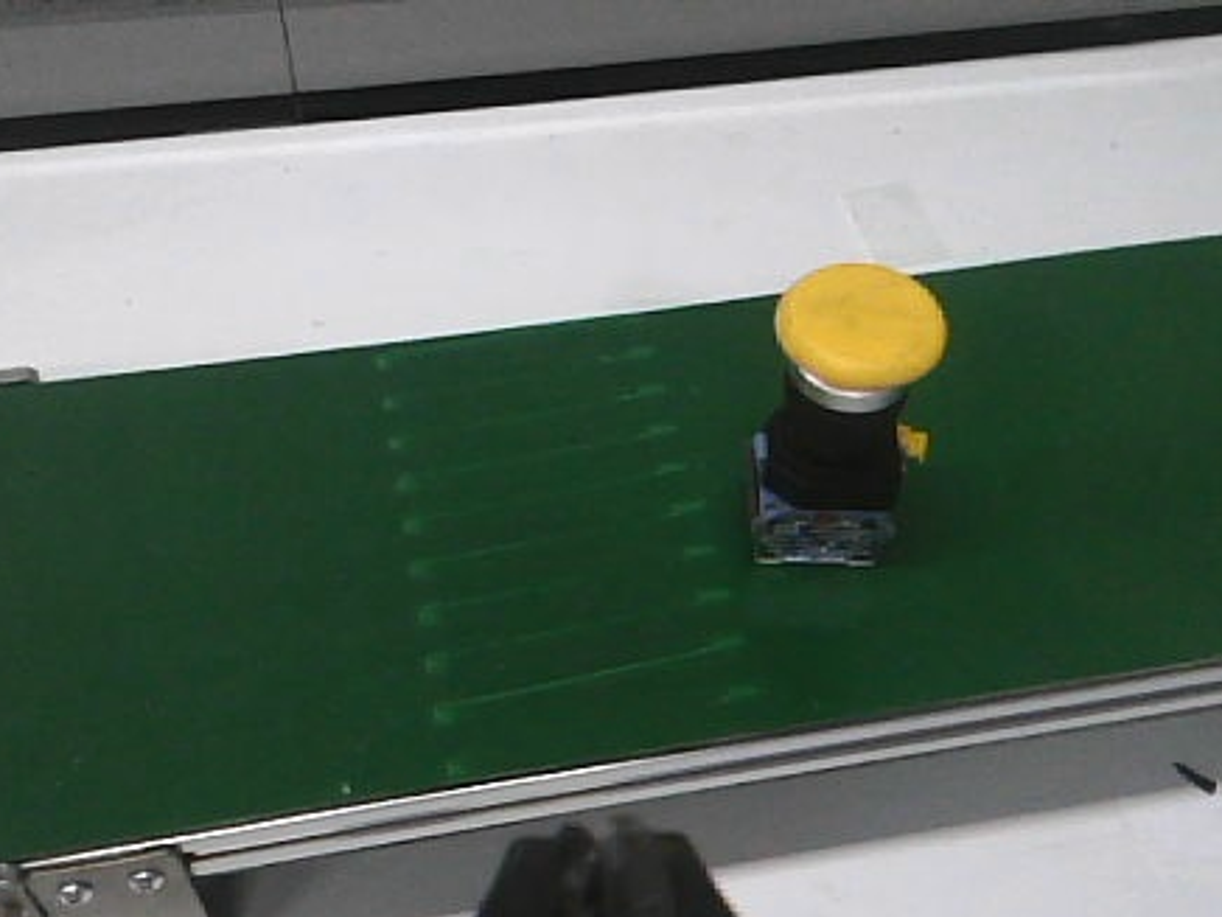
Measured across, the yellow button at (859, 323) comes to 36 millimeters.
